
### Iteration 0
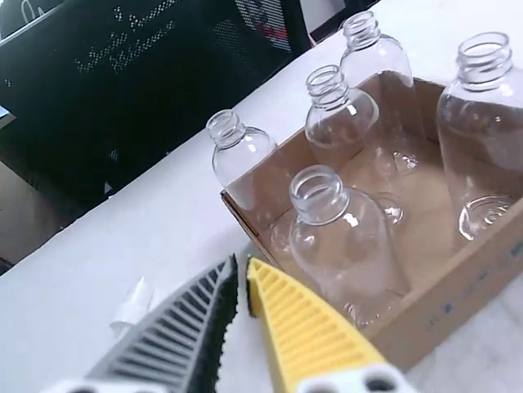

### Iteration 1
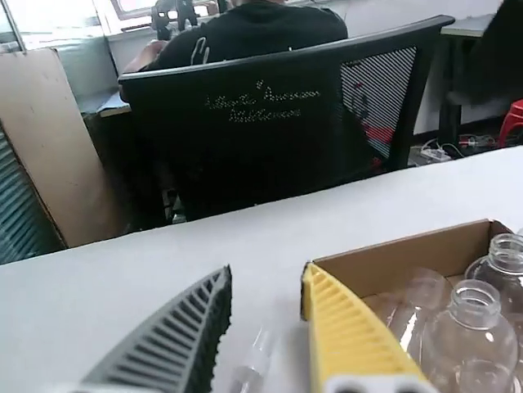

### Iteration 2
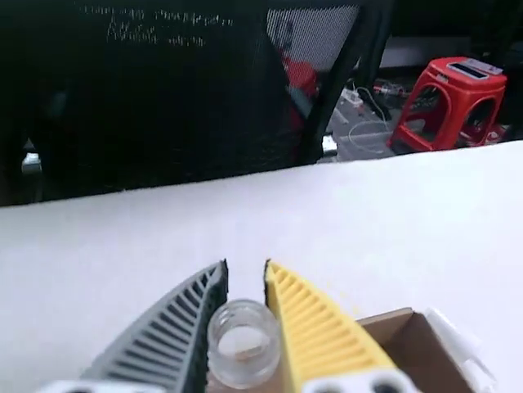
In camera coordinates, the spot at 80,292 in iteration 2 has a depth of 0.309 metres.
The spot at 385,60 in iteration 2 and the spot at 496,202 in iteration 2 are 2.000 metres apart.
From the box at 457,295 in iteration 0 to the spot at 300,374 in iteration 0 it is 0.127 metres.
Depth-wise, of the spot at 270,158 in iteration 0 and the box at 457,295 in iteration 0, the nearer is the box at 457,295 in iteration 0.
